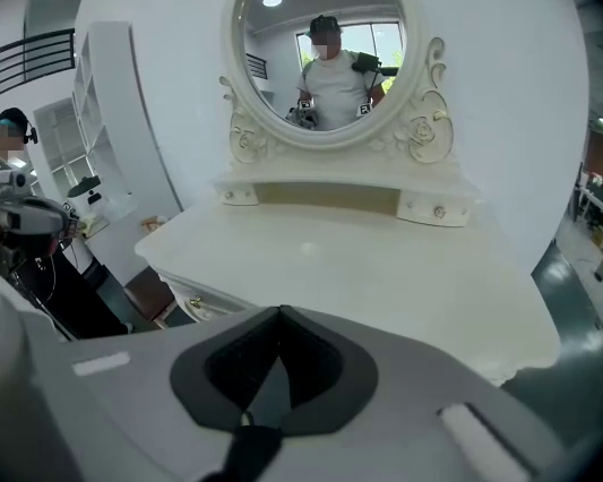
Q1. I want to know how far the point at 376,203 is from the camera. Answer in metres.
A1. 0.448

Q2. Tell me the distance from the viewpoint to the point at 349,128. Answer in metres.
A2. 0.375

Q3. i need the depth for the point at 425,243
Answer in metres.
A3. 0.307

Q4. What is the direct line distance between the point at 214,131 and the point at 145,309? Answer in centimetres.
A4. 87.1

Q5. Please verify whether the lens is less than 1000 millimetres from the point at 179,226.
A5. Yes

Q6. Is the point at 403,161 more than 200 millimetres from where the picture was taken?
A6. Yes

